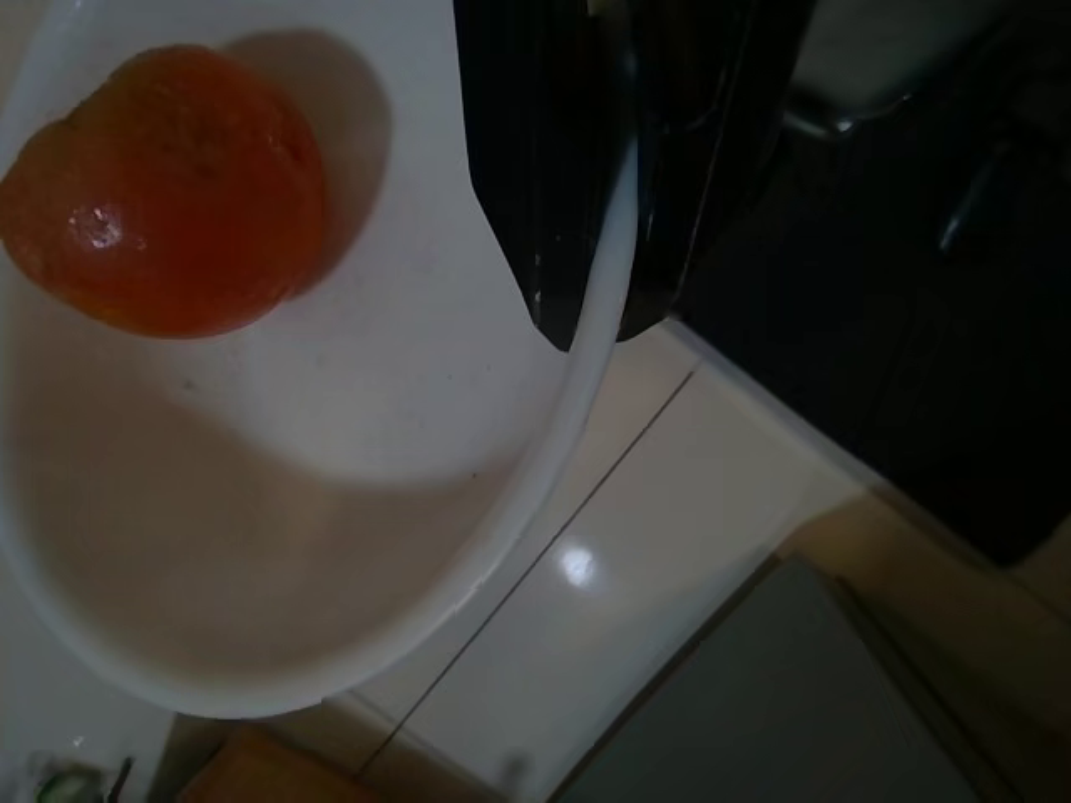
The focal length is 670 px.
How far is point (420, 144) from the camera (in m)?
0.129
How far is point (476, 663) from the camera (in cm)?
75.7
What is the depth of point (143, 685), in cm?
9.8
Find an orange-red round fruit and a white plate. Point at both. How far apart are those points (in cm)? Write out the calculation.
Orange-red round fruit: at (164, 209), depth ≈ 11.3 cm
White plate: at (246, 514), depth ≈ 13.5 cm
Gap across the image ≈ 5.6 cm
Depth gap = 13.5 - 11.3 = 2.2 cm
Distance = sqrt(gap across the image^2 + depth gap^2) = sqrt(5.6^2 + 2.2^2) = 6.0 cm
